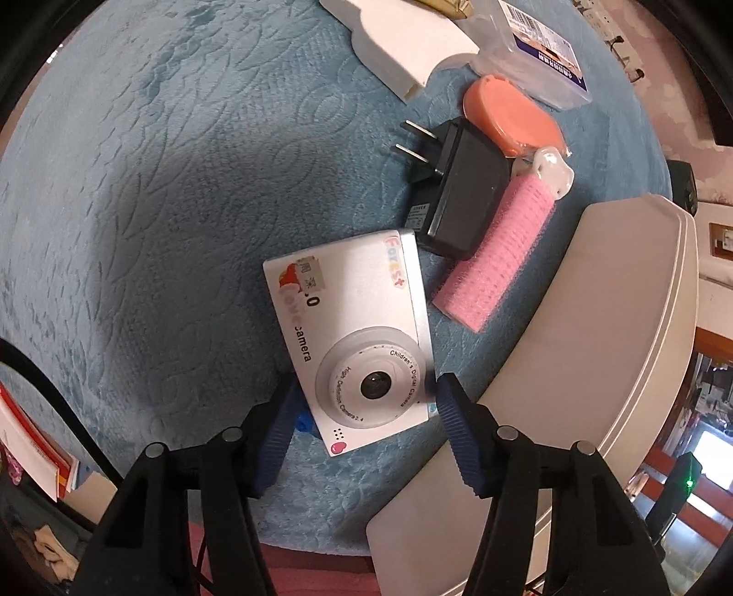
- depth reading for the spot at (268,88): 79 mm
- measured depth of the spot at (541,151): 91 mm
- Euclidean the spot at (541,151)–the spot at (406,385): 114 mm
